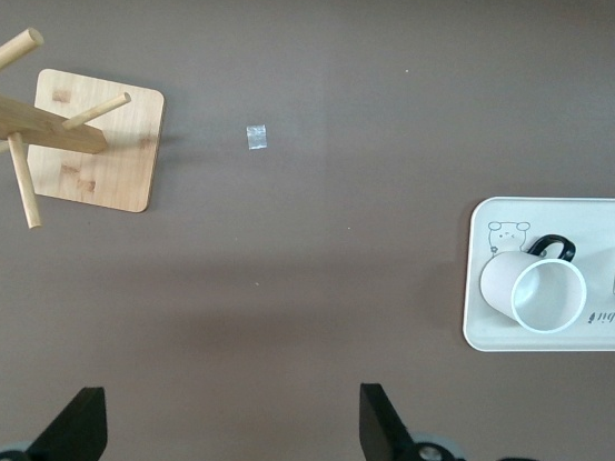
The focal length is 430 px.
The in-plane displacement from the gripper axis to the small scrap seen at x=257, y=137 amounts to 0.2cm to the right and 15.2cm up.
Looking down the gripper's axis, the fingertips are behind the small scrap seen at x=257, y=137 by 42.1cm.
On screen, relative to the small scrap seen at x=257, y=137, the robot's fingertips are lower.
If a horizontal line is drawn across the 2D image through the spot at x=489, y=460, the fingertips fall above it.
